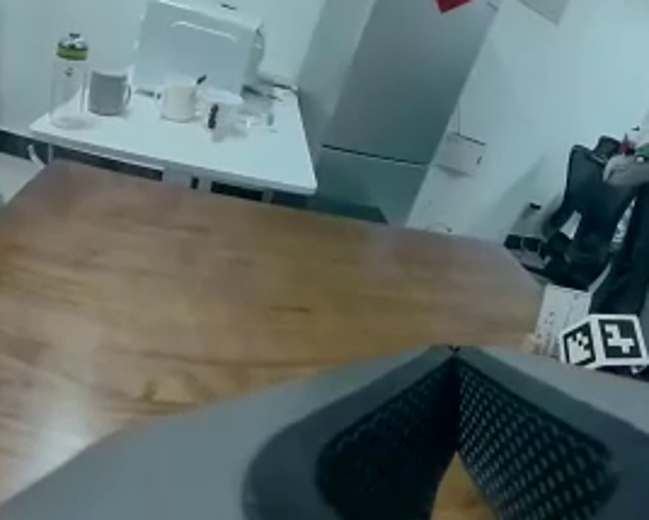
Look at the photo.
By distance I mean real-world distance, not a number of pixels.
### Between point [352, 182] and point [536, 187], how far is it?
1.46 meters.

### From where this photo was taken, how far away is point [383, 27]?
1.07 meters.

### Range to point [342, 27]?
1.21 meters.

